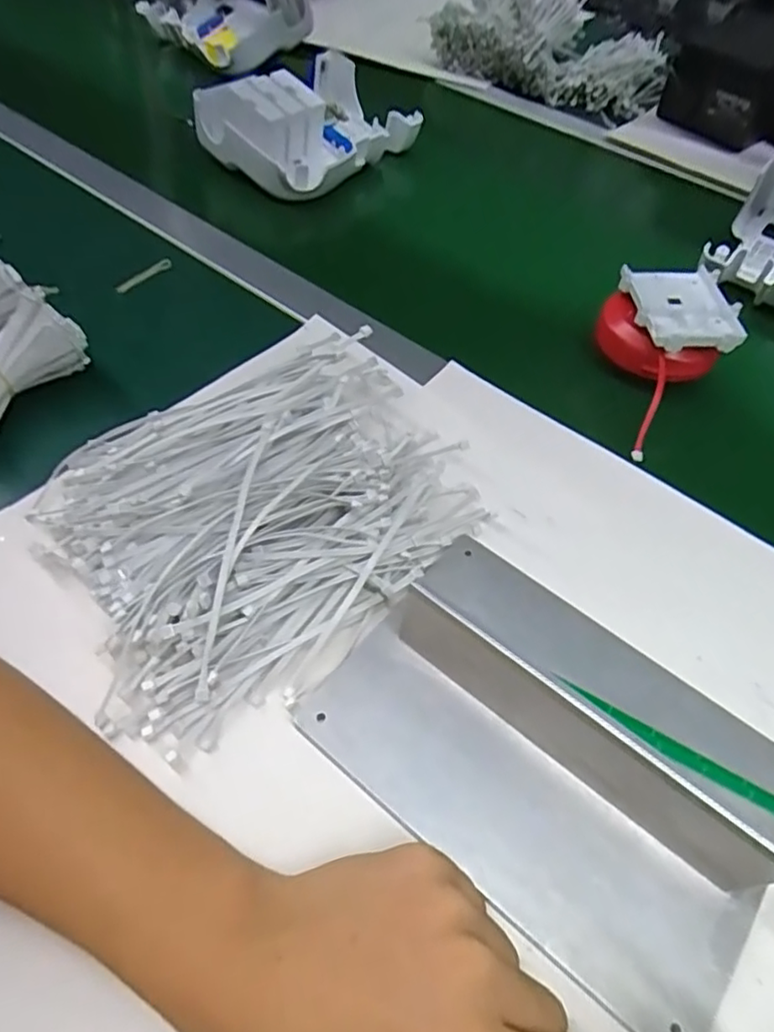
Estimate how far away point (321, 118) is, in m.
0.575
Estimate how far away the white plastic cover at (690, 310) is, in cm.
43.4
